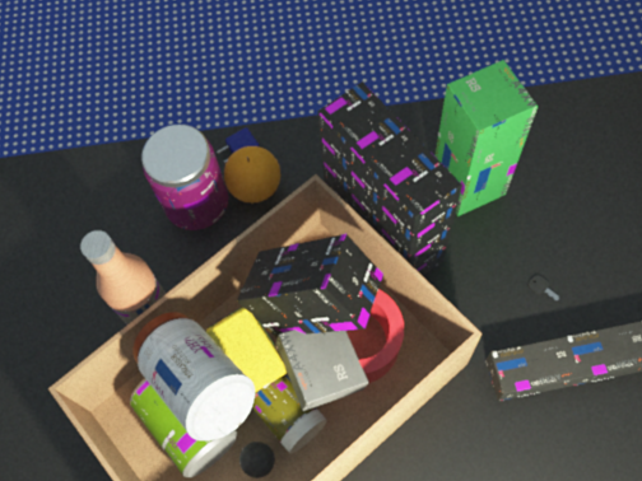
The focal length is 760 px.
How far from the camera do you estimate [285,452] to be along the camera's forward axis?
868 millimetres

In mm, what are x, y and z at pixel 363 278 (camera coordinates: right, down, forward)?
(43, 38, 775)

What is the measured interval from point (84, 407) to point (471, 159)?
531mm

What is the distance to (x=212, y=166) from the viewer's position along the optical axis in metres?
0.903

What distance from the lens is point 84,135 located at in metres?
2.038

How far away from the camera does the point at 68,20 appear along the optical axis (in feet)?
7.247

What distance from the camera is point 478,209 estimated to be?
98.6 cm

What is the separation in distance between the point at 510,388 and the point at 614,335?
0.443ft

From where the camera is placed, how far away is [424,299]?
0.852 meters

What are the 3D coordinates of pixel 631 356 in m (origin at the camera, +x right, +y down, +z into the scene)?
(0.343, 0.129, 0.859)

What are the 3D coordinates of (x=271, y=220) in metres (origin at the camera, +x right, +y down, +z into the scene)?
(-0.057, -0.023, 0.875)

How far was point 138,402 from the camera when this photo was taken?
83.5 centimetres

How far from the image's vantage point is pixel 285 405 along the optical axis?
0.835 metres

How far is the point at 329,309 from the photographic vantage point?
2.486ft

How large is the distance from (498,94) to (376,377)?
339 mm

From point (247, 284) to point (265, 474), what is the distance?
213 millimetres

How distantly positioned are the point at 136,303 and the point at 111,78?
4.767ft
